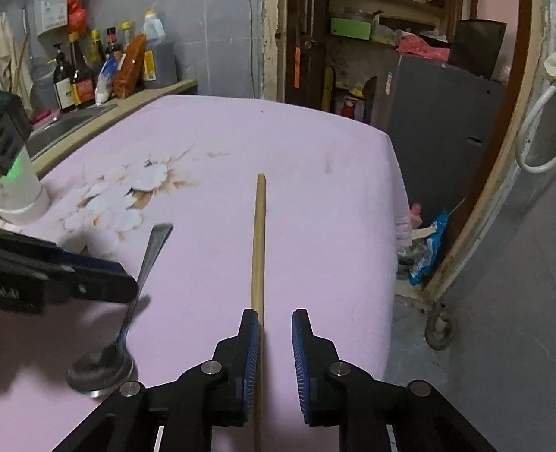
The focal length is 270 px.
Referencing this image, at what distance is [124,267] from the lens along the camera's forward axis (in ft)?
0.591

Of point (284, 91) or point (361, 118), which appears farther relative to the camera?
point (361, 118)

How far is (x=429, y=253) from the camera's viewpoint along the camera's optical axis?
966 mm

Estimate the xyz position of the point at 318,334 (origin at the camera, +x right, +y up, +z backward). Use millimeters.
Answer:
(24, -62, -144)

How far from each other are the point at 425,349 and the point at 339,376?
3.405 feet

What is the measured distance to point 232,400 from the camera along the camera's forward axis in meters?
0.064

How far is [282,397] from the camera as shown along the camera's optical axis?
0.383 feet

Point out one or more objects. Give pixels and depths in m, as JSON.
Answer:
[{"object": "wooden chopstick", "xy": [258, 237], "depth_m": 0.202}]

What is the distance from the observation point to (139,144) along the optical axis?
335 millimetres

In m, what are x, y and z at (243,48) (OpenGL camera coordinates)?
(-0.089, 0.483, -0.596)

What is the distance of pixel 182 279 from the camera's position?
172 mm

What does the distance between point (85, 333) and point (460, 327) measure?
1.065 metres

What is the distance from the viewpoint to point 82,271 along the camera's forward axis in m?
0.118

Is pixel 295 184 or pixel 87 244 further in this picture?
pixel 295 184

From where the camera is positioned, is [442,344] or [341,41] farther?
[341,41]

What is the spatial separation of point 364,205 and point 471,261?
0.829m

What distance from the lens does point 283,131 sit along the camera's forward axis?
1.145 feet

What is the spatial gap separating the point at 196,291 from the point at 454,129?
3.623ft
